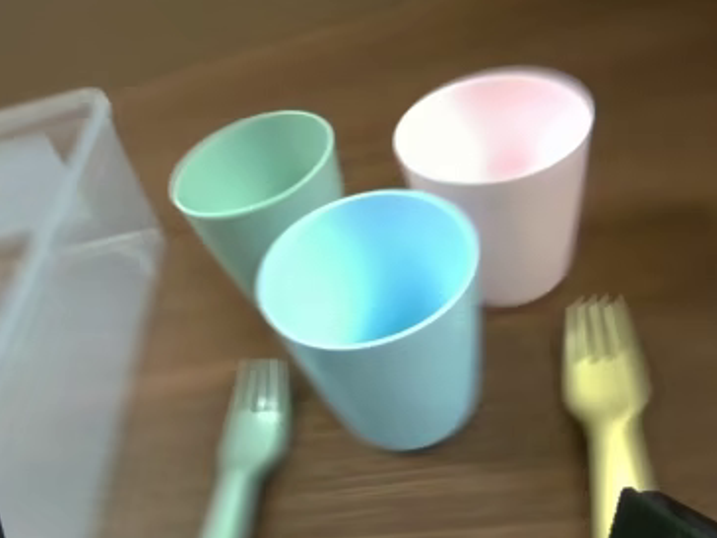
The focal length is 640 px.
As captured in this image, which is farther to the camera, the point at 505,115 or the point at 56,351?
the point at 505,115

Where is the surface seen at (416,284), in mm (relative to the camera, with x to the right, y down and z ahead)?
(23, 6, 258)

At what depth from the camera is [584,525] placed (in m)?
0.224

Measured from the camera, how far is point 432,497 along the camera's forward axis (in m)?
0.244

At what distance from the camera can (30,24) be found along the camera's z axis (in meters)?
0.558

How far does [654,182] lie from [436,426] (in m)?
0.185

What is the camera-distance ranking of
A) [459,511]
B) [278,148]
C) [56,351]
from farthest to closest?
[278,148]
[56,351]
[459,511]

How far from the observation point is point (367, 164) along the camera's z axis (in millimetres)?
410

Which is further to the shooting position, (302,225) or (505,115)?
(505,115)

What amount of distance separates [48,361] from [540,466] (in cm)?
20.0

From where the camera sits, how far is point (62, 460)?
0.852ft

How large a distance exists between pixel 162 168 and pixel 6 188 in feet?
0.382

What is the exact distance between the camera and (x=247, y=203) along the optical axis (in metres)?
0.326

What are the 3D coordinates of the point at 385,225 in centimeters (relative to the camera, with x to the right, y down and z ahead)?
(1.0, -1.6, 24.5)

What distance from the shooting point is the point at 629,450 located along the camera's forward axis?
0.765 feet

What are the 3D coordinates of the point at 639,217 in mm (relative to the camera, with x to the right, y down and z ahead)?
(137, -25, 321)

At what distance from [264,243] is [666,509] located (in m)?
0.207

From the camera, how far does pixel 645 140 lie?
36.1cm

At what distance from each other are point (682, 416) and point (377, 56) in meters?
0.368

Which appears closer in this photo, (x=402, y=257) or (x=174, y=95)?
(x=402, y=257)

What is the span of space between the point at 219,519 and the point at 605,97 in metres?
0.325

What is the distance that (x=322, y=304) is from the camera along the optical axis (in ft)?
0.821

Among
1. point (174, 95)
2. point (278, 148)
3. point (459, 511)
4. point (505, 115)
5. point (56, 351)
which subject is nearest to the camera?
point (459, 511)
